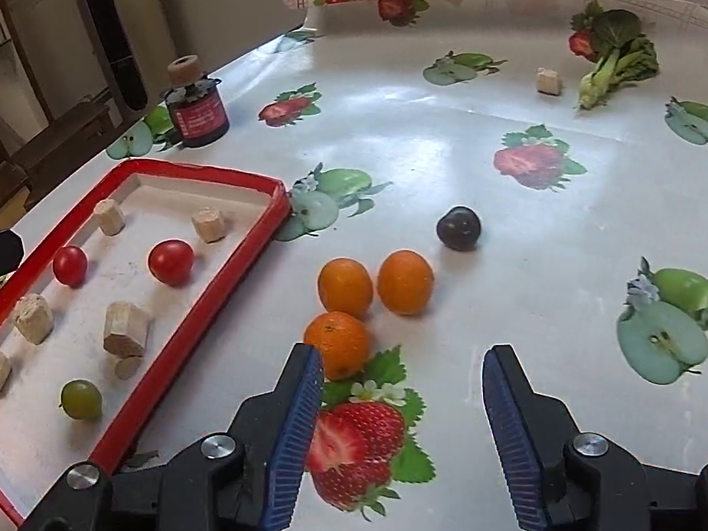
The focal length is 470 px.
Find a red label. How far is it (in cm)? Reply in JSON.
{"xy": [202, 117], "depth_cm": 43.7}
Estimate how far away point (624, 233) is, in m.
0.30
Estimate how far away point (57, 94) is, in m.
1.70
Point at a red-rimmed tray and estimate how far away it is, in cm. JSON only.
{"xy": [19, 438], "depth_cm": 22.2}
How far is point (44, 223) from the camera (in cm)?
37.6
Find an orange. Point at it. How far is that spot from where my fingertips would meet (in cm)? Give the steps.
Where the fingertips would meet: pixel (403, 365), depth ~ 12.9 cm
Orange: pixel (342, 338), depth ~ 23.6 cm
Forward = object depth - fingertip depth = 23.6 - 12.9 = 10.7 cm
Right of the fingertips ~ -3.0 cm
Down from the fingertips ~ 1.6 cm
Total distance = sqrt(forward**2 + right**2 + down**2) = sqrt(10.7**2 + (-3.0)**2 + 1.6**2) = 11.2 cm
